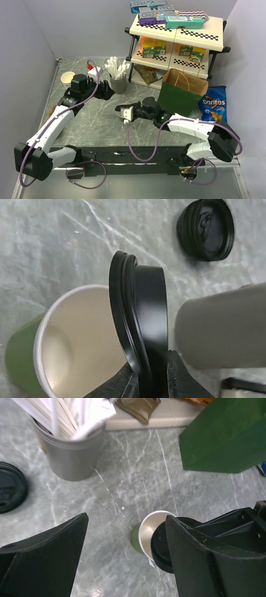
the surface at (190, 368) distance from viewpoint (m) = 0.40
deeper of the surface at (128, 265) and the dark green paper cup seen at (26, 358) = dark green paper cup seen at (26, 358)
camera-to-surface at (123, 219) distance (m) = 0.38
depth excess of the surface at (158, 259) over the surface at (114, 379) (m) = 0.30
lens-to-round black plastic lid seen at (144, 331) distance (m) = 0.12
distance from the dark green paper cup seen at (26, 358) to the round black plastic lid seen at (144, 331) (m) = 0.12
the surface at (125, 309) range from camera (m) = 0.12
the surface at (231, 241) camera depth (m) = 0.45
